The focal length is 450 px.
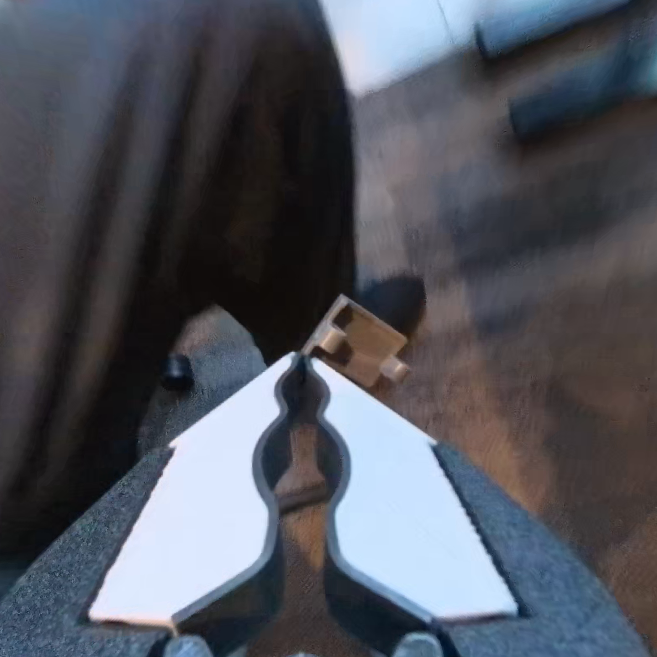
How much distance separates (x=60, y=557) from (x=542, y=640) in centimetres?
7.3

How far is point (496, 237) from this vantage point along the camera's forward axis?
742 millimetres

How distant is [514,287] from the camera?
0.70m

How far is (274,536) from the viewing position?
2.74 inches

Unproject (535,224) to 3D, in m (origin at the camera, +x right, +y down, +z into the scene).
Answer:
(0.310, -0.143, 0.731)

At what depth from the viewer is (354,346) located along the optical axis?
0.519 feet

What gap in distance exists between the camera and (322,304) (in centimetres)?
39.2

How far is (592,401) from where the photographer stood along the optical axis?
59.6cm

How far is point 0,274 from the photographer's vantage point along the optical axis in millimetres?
207

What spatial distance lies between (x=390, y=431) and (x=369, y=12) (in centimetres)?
116.0

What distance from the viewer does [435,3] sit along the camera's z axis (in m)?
1.00

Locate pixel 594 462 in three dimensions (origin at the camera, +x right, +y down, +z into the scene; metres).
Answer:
(0.338, 0.178, 0.563)

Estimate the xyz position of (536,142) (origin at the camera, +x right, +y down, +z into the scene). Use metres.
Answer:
(0.326, -0.276, 0.790)

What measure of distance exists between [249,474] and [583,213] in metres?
0.76

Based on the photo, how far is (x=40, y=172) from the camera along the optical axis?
21.8cm
